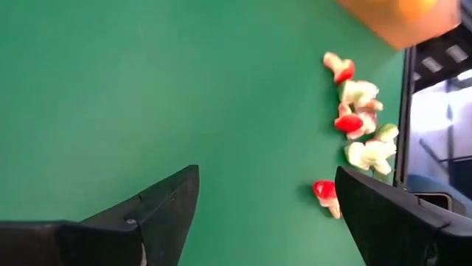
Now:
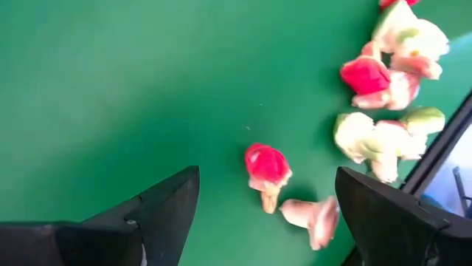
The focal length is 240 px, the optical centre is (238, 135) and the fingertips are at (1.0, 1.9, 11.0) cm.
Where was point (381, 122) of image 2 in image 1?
[367, 142]
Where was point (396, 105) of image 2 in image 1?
[370, 130]
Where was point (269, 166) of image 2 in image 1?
[331, 190]
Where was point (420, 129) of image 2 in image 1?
[388, 137]
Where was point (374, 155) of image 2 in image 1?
[374, 162]
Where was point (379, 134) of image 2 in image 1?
[370, 150]
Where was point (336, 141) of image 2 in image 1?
[351, 162]
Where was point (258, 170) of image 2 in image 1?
[328, 195]
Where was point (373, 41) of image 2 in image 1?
[342, 102]
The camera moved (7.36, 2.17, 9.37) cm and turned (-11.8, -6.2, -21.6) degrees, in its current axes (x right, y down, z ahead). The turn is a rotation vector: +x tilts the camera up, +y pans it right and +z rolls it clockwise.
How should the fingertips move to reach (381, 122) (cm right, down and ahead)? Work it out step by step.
Same point in image 1: (367, 142)
Lens distortion: small
Without the rotation = (367, 142) rotated by (11.8, 6.2, 21.6) degrees = (398, 148)
Parallax in y = 148 - 122 = 26 px
Pixels from centre = 148 - 135 = 13 px
Depth = (focal length * move down - pixels from centre * move ahead) / parallax = (240 * 2.17 - 13 * 9.37) / 26 = (520.8 - 121.81) / 26 = 398.99 / 26 = 15.3 cm
Right of the camera ≈ 9.3 cm
Down from the camera ≈ -0.9 cm
From the fingertips = (right, down, depth) - fingertips = (9.3, -0.9, 15.3) - (1.0, 1.9, 11.0) = (8.3, -2.8, 4.3) cm
Between the fingers? no
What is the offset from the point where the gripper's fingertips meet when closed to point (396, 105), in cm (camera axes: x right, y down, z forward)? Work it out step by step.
Same point in image 1: (370, 130)
Lens distortion: small
Without the rotation = (370, 130) rotated by (11.8, 6.2, 21.6) degrees = (408, 137)
Parallax in y = 137 - 105 = 32 px
Pixels from centre = 137 - 135 = 2 px
Depth = (focal length * move down - pixels from centre * move ahead) / parallax = (240 * 2.17 - 2 * 9.37) / 32 = (520.8 - 18.74) / 32 = 502.06 / 32 = 15.7 cm
Right of the camera ≈ 10.5 cm
Down from the camera ≈ -2.0 cm
From the fingertips = (right, down, depth) - fingertips = (10.5, -2.0, 15.7) - (1.0, 1.9, 11.0) = (9.5, -3.9, 4.7) cm
Between the fingers? no
